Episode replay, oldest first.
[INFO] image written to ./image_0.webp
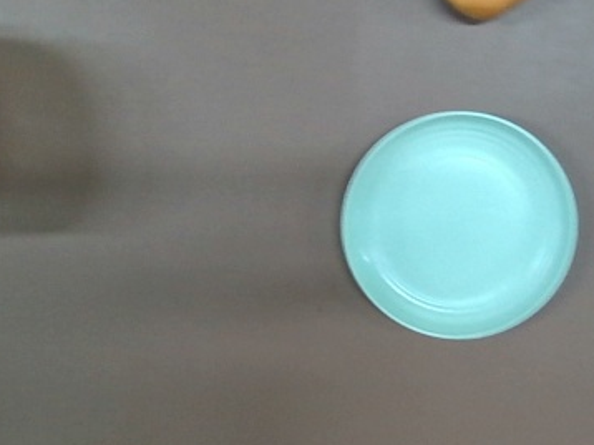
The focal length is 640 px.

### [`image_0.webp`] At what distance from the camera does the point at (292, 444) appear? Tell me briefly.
Roughly 25.0 inches.

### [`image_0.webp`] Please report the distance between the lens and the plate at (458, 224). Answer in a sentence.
The camera is 21.5 inches from the plate at (458, 224).

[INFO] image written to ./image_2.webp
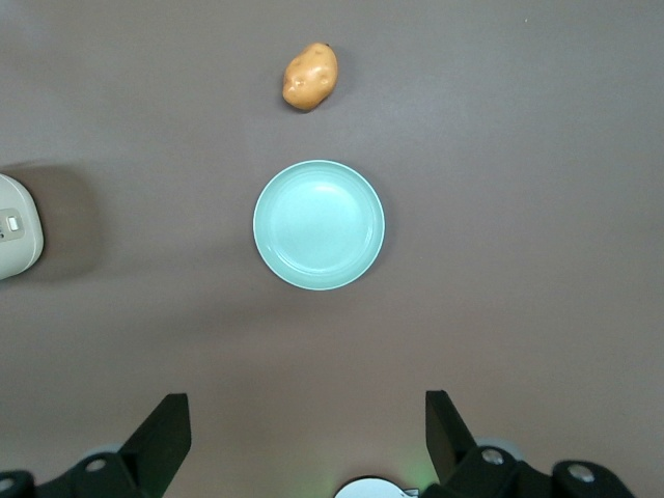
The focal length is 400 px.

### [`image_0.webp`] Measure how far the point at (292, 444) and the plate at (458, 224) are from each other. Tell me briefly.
Approximately 10.9 inches.

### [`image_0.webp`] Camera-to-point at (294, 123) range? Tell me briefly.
Around 22.5 inches.

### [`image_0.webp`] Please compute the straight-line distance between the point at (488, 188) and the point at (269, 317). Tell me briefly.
~9.3 inches

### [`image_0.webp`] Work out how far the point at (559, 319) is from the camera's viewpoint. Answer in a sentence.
It's 21.7 inches away.

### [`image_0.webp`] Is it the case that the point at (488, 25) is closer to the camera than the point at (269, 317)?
yes

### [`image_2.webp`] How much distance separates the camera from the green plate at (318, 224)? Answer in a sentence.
That's 24.3 inches.

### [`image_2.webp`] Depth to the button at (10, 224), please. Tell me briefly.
Looks like 21.6 inches.

